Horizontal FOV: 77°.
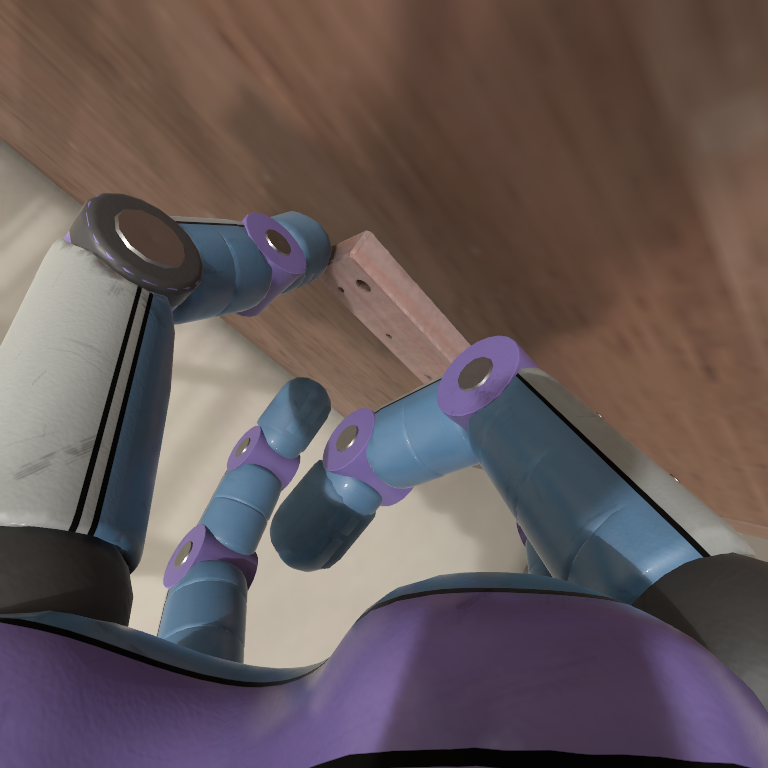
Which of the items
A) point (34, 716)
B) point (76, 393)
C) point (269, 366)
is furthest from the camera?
point (269, 366)

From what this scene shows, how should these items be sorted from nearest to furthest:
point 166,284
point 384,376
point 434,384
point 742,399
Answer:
point 166,284
point 434,384
point 742,399
point 384,376

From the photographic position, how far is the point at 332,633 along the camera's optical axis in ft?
1.671

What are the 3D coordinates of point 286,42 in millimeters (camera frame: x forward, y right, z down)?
(141, -29, -101)

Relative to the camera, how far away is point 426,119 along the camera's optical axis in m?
0.139

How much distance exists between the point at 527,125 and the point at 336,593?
0.491 metres

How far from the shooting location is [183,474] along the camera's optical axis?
0.409m

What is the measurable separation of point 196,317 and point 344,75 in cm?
9.0

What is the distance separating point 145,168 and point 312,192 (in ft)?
0.388

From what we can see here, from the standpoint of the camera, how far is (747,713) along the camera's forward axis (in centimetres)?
2.9

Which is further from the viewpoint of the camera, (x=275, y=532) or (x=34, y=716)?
(x=275, y=532)

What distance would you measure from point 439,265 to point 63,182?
0.978 feet

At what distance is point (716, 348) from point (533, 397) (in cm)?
11.0

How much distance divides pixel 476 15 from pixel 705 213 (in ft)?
0.241

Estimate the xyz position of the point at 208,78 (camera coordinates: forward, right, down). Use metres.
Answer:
(0.171, -0.063, -0.109)

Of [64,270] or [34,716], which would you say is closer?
[34,716]

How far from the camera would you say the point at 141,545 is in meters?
0.062

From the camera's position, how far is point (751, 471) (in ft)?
0.679

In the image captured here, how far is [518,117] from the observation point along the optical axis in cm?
12.4

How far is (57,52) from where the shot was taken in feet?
0.672

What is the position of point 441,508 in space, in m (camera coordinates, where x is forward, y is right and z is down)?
(0.599, 0.072, 0.156)

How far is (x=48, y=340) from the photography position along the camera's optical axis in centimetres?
6.5

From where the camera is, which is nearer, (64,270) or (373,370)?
(64,270)
